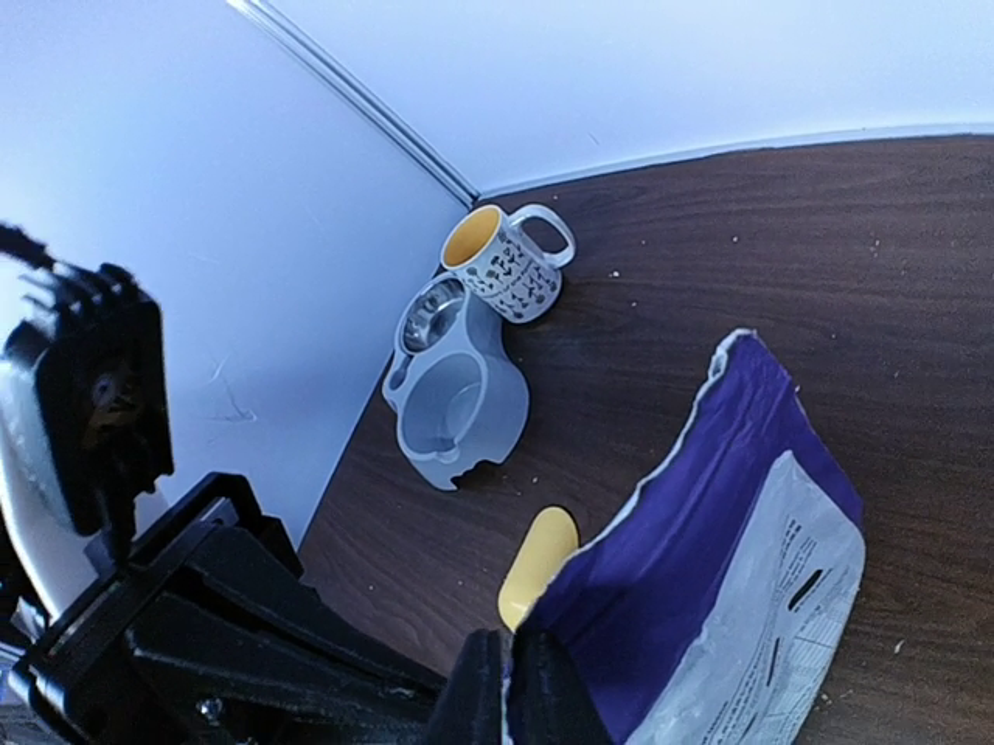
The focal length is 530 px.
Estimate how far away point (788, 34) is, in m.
0.39
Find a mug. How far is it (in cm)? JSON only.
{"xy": [491, 255], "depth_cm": 53.4}
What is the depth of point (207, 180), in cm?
62.8
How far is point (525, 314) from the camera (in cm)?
59.8
